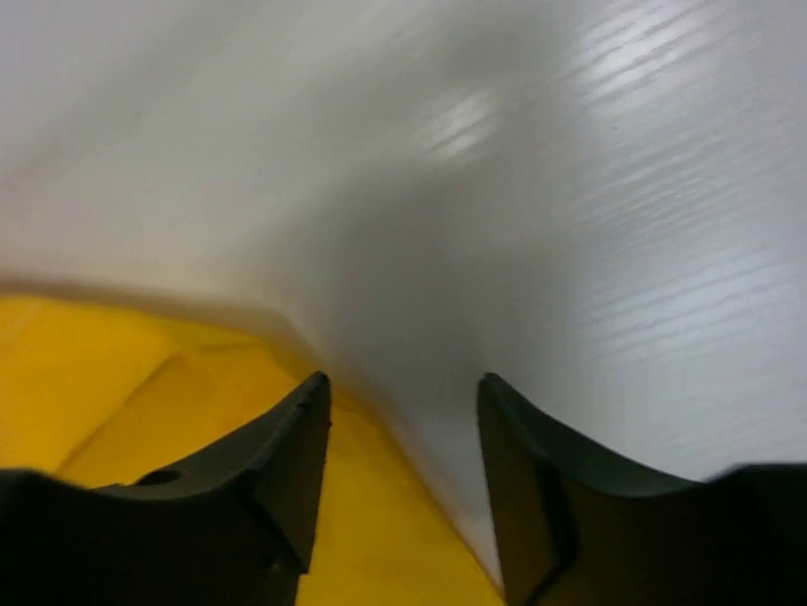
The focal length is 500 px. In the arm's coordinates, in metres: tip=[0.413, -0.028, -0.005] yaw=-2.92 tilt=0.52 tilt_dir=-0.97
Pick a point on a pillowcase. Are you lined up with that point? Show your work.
Pillowcase: at (127, 379)
Spot straight below the gripper: (410, 367)
Offset right in the image ≈ -0.098 m
Offset up in the image ≈ -0.009 m
Image right, in the arm's axes = (cos(yaw), sin(yaw)) = (cos(-2.92), sin(-2.92)) = (-0.976, -0.220)
Image up, in the arm's axes = (-sin(yaw), cos(yaw)) = (0.220, -0.976)
Move = offset right × image right + offset up × image up = -0.098 × (-0.976, -0.220) + (-0.009) × (0.220, -0.976) = (0.094, 0.030) m
Goal = tip + move = (0.413, -0.028) + (0.094, 0.030) = (0.507, 0.002) m
Length of the move = √(0.094² + 0.030²) = 0.099 m
Lined up (within 0.02 m)? 0.099 ≥ 0.02, so no
